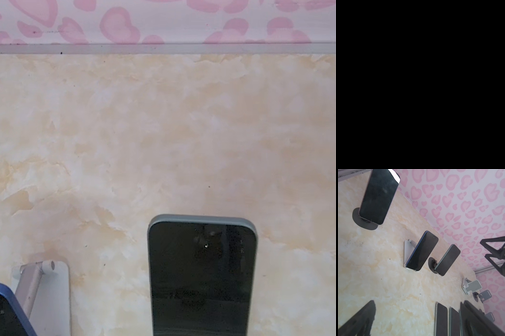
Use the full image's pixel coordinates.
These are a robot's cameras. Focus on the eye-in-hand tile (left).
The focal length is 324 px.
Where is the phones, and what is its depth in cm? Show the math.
Location: (203, 296)
Opposite edges: (150, 299), (250, 303)
Span in the image = √((250 - 150)² + (303 - 299)²) = 100 px
Physical span ≈ 7.1 cm
Depth = focal length · physical span / span in the image = 324 · 7.1 / 100 = 23.0 cm
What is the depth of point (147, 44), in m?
0.468
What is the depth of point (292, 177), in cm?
34.9
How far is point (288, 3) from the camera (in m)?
0.389
